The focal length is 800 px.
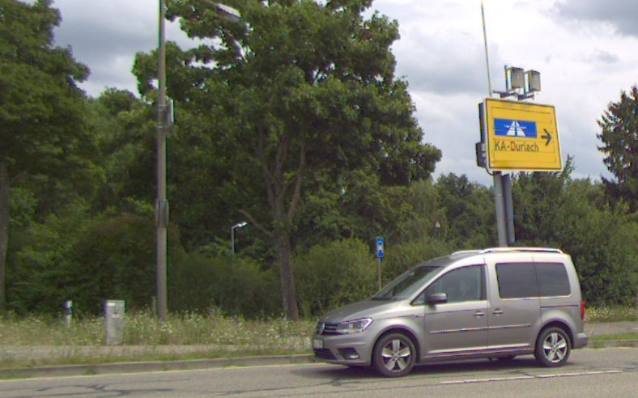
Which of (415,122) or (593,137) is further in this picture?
(593,137)

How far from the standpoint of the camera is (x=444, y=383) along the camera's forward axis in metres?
9.43

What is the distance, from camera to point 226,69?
28413 mm

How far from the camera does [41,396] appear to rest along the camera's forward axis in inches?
380

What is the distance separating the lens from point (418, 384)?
9431 mm

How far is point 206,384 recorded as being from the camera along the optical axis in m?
10.1

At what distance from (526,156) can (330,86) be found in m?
8.88

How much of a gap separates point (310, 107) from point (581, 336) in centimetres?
1559

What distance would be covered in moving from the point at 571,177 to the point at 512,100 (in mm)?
16979

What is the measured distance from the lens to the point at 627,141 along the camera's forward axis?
61197mm

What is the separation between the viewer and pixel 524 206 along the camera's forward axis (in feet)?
96.9

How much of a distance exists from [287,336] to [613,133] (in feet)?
169

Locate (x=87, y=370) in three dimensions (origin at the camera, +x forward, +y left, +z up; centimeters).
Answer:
(1244, 325, -241)

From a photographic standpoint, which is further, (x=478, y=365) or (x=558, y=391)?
(x=478, y=365)

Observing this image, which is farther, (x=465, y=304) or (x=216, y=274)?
(x=216, y=274)

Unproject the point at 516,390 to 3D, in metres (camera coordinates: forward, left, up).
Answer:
(8.60, -2.18, -2.05)

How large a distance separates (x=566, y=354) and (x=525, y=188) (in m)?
18.3

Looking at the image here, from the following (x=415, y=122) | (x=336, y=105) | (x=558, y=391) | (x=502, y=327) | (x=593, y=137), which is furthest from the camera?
(x=593, y=137)

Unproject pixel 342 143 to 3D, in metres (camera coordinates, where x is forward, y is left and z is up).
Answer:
(27.84, -0.90, 1.81)

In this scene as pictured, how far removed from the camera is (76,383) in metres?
10.8

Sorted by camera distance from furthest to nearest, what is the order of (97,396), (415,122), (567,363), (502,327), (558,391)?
(415,122) > (502,327) > (567,363) > (97,396) > (558,391)

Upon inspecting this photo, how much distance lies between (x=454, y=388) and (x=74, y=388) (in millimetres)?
4610

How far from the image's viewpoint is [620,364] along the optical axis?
10836 millimetres
